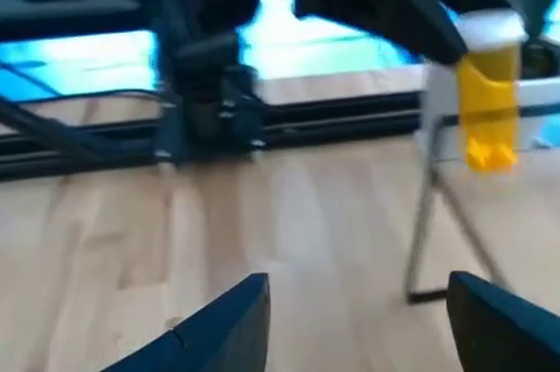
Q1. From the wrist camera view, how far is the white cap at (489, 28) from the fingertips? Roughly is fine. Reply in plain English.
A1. From the fingertips, the distance to the white cap at (489, 28) comes to 5 inches.

